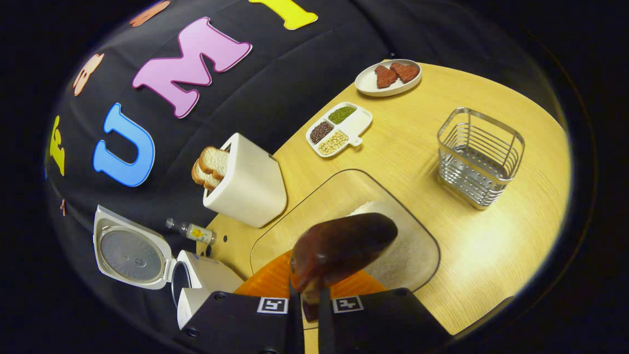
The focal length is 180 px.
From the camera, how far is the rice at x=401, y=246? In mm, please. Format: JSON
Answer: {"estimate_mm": 200}
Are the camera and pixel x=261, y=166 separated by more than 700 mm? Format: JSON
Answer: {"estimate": false}
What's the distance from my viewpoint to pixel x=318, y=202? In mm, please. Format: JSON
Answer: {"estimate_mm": 348}
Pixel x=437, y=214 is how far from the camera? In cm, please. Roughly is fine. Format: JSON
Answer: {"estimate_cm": 20}
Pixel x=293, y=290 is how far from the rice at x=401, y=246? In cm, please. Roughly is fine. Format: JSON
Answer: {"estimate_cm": 18}
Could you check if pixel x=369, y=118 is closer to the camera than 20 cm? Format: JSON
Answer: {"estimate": false}
